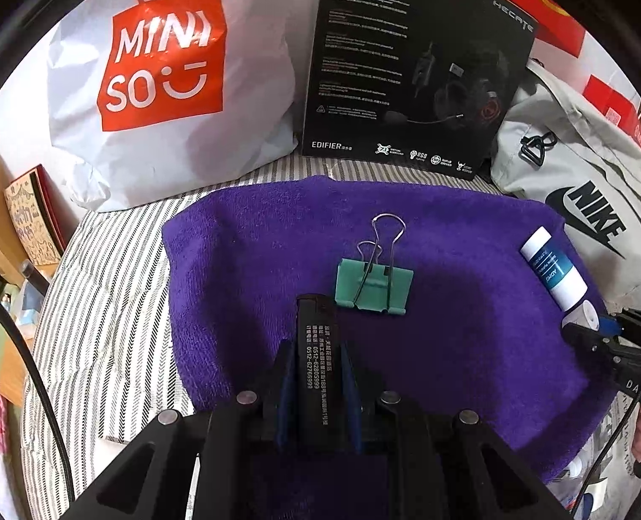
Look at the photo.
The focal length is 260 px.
The z-distance from the camera to point (x=271, y=359) is twelve centimetres.
In camera coordinates, the white Miniso bag at (x=164, y=94) has a depth of eleven centimetres.
Measured point to point, the white Miniso bag at (x=164, y=94) and the striped bed at (x=100, y=284) are fourteen centimetres apart.
The slim black box at (x=316, y=348) and the black headset box at (x=409, y=74) are twenty-three centimetres apart.
In camera coordinates, the purple towel at (x=244, y=250) has a depth of fourteen centimetres.
Checking the slim black box at (x=316, y=348) against the green binder clip at (x=373, y=286), the one with less depth is the slim black box.
The extra depth of the black headset box at (x=409, y=74) over the striped bed at (x=100, y=284) is four centimetres.
